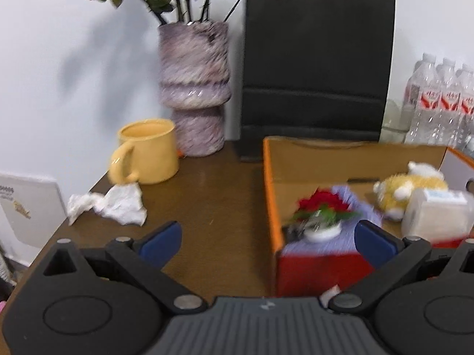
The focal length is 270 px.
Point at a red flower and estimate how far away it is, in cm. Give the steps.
Location: (323, 200)
Endpoints: (299, 200), (343, 201)
Apparent size = sqrt((343 - 299)^2 + (201 - 200)^2) = 44 px
Physical size: about 4.6 cm
Depth = focal length * physical size / apparent size = 270 * 4.6 / 44 = 28.2 cm
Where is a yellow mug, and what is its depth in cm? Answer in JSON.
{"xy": [145, 157], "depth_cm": 37.6}
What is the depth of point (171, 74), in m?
0.42
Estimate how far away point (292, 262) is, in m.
0.19
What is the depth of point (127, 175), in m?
0.39
